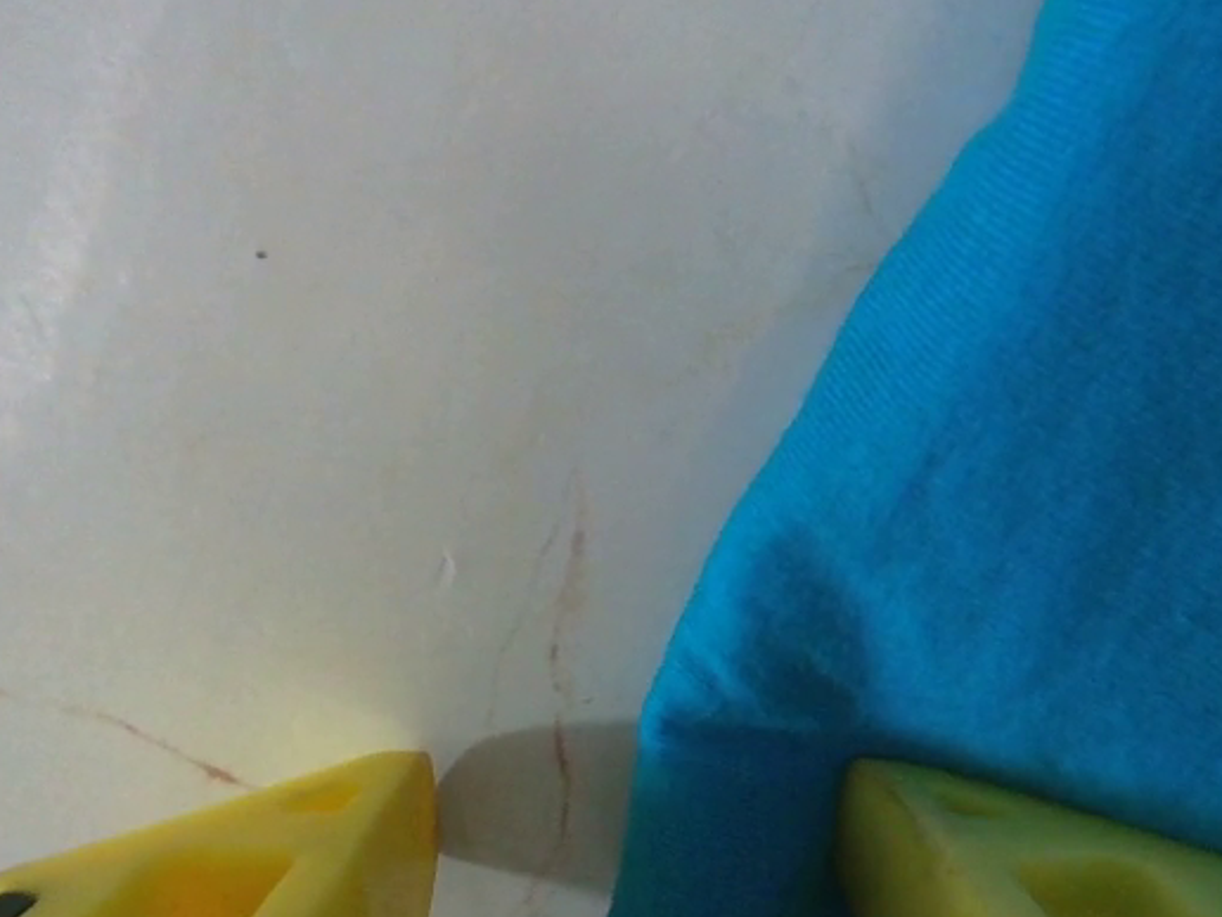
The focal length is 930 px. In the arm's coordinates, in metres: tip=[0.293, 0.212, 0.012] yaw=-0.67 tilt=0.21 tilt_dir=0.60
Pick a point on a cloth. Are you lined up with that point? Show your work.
Cloth: at (1064, 546)
Spot straight below the gripper: (655, 797)
Error right in the picture ≈ 0.034 m
Error up in the picture ≈ 0.030 m
Picture right, in the arm's axes = (cos(yaw), sin(yaw)) = (cos(-0.67), sin(-0.67)) = (0.784, -0.621)
Picture up, in the arm's axes = (-sin(yaw), cos(yaw)) = (0.621, 0.784)
Move = error right × picture right + error up × picture up = 0.034 × (0.784, -0.621) + 0.030 × (0.621, 0.784) = (0.045, 0.002) m
Target = tip + move = (0.293, 0.212) + (0.045, 0.002) = (0.338, 0.214) m
Distance to move = √(0.045² + 0.002²) = 0.045 m
Lined up (within 0.02 m)? 0.045 ≥ 0.02, so no
